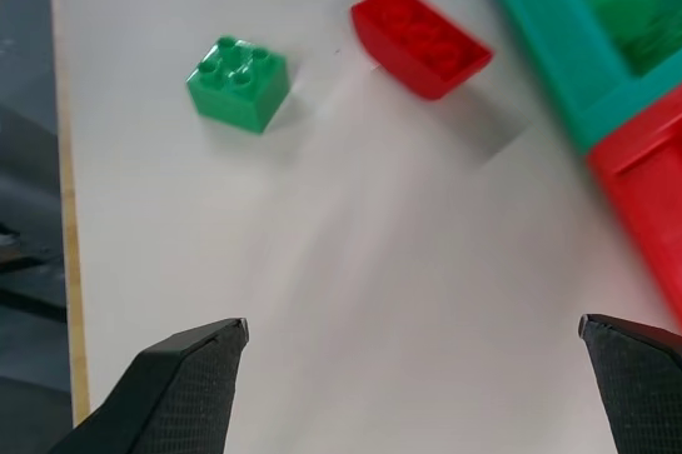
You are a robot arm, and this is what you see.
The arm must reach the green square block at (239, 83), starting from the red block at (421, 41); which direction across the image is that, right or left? Left
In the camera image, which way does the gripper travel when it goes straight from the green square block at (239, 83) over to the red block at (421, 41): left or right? Right
